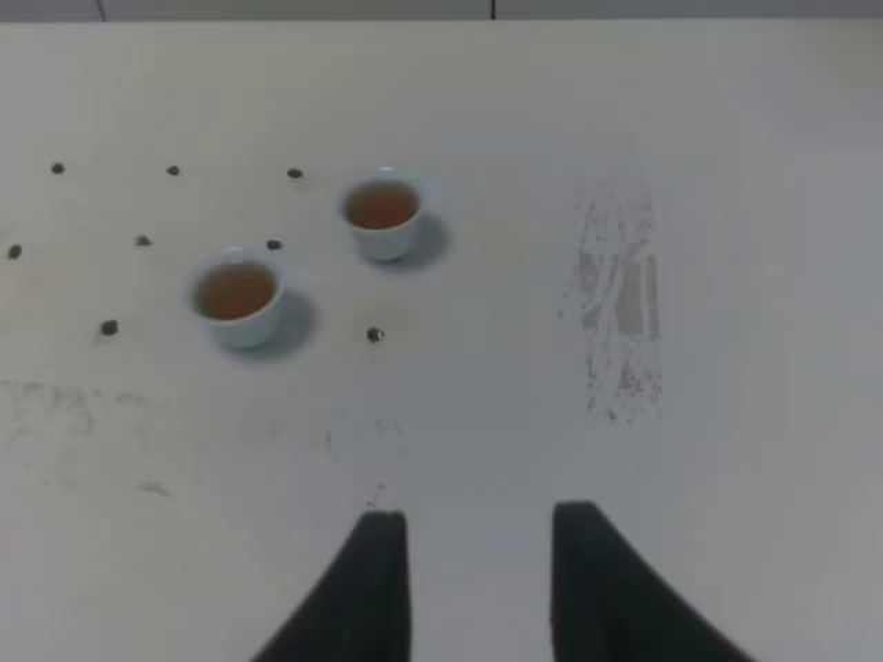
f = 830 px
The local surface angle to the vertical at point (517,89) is 90 deg.
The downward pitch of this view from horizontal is 50 deg.
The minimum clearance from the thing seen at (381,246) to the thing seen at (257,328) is 4.7 cm.
